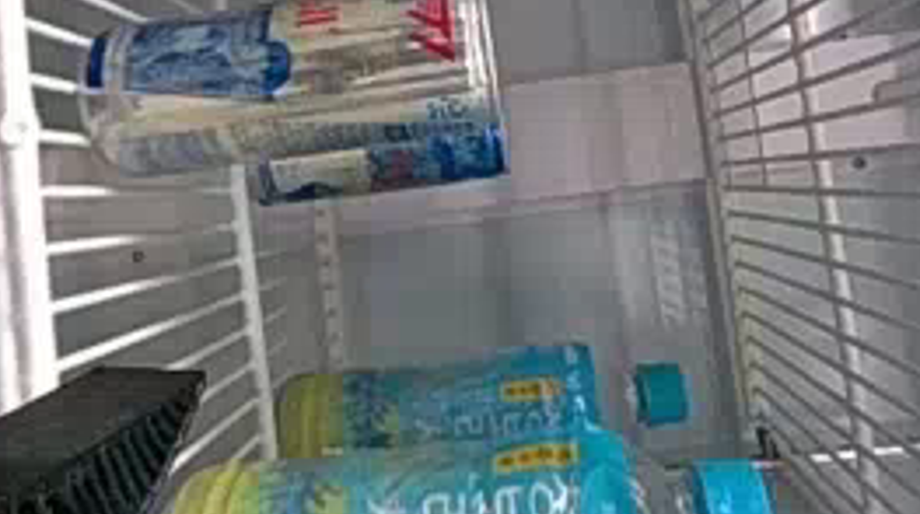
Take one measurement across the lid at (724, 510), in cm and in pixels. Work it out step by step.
Actual span: about 2.5 cm
Endpoints: (697, 510), (771, 510)
Apparent span = 771 - 697 = 74 px
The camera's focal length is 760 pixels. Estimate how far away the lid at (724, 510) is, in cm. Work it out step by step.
Depth = focal length * actual span / apparent span = 760 * 2.5 / 74 = 25.7 cm
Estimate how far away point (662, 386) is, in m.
0.380
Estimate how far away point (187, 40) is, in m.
0.245
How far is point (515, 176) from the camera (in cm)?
54.0
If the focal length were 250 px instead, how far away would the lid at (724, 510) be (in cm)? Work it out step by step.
Depth = focal length * actual span / apparent span = 250 * 2.5 / 74 = 8.4 cm
